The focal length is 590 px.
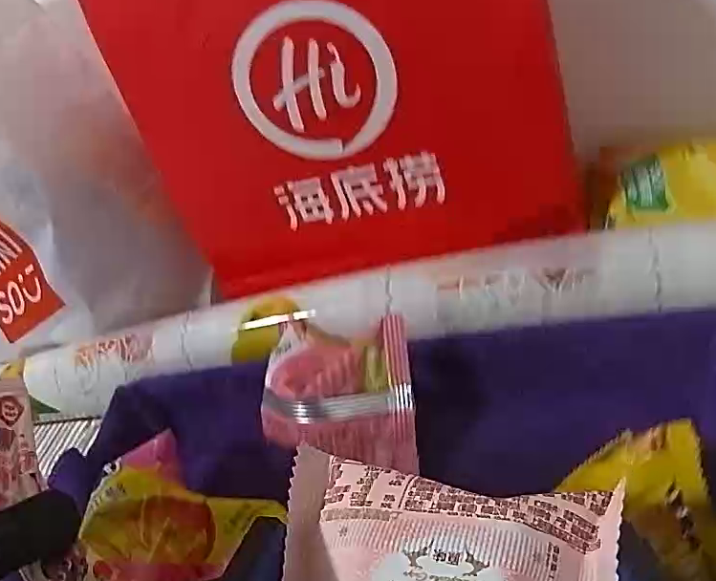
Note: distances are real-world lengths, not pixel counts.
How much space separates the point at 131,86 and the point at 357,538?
0.934ft

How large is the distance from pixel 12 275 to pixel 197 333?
0.575 ft

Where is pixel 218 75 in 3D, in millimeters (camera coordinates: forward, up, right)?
(286, 112, -74)

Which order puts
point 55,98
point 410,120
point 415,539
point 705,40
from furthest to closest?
point 55,98
point 705,40
point 410,120
point 415,539

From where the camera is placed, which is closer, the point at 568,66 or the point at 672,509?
the point at 672,509

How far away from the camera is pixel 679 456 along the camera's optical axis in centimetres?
13.6

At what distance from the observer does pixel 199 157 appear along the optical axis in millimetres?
320

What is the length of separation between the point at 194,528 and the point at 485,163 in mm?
212

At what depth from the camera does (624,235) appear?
244 millimetres

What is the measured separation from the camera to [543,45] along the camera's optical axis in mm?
242

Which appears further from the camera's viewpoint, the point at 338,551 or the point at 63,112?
the point at 63,112

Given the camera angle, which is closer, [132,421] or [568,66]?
[132,421]

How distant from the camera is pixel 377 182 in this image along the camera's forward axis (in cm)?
30.2

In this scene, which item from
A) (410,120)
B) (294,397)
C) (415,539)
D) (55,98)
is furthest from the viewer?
(55,98)

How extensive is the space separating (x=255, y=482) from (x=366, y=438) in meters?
0.08

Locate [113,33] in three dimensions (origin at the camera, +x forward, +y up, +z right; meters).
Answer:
(0.282, 0.143, -0.137)

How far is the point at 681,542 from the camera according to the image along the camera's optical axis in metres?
0.14

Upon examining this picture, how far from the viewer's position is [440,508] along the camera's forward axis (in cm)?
10.7

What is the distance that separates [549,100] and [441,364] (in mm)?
135

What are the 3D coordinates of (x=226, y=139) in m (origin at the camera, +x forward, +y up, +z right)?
(0.310, 0.083, -0.073)

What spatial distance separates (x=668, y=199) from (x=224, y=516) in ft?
0.89

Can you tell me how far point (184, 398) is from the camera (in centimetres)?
32.5

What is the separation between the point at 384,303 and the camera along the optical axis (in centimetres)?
27.5
